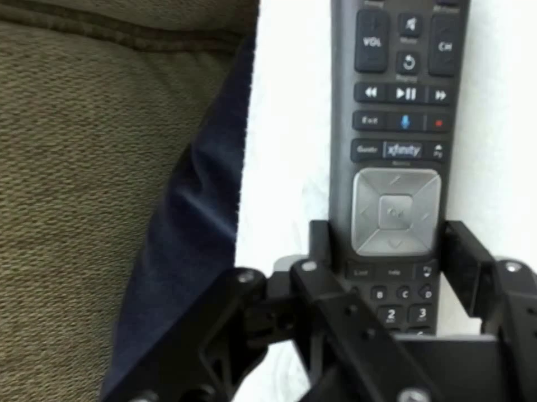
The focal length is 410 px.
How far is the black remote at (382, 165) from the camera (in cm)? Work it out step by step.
Actual span ≈ 4.3 cm
Opposite edges: (331, 165), (449, 167)
Span in pixels = √((449 − 331)² + (167 − 165)²) = 118 px
Depth = focal length × actual span / span in pixels = 410 × 4.3 / 118 = 14.9 cm
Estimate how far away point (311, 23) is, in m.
0.151
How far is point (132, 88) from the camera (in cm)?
25.3
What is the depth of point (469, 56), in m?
0.167
